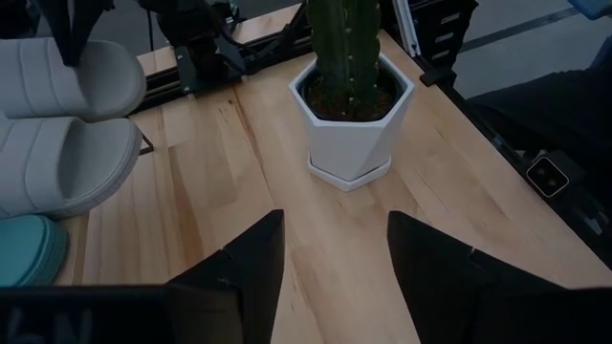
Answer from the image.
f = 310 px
Would you say the claw sits to the right of the teal slide at pixel 32,238?
Yes
Are the gripper's fingertips right or left of the resting grey slide at pixel 69,158 from this viewpoint?
Right
Would a 14 inches advance of the gripper push its fingertips past the spot where they're even with the resting grey slide at pixel 69,158?
Yes
Toward the teal slide at pixel 32,238 in the image: is the resting grey slide at pixel 69,158 moved up or down?
Down
